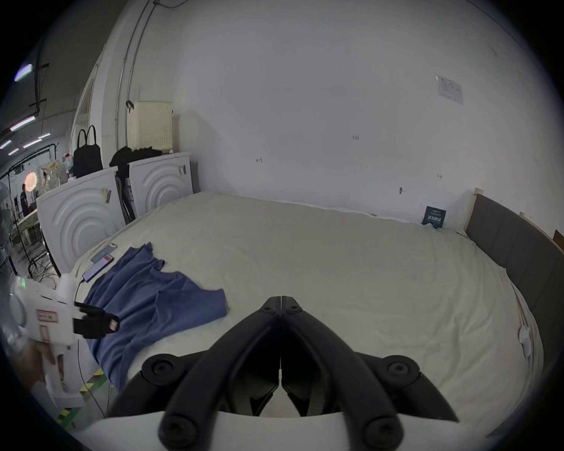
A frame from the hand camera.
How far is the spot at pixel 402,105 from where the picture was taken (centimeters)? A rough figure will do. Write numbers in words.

seventy centimetres

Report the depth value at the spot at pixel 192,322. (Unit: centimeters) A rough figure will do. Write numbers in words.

thirty centimetres

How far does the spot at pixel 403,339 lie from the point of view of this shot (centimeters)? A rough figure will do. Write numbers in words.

twenty-six centimetres

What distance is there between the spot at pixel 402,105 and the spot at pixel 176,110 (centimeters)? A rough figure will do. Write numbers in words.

one hundred eighty-six centimetres

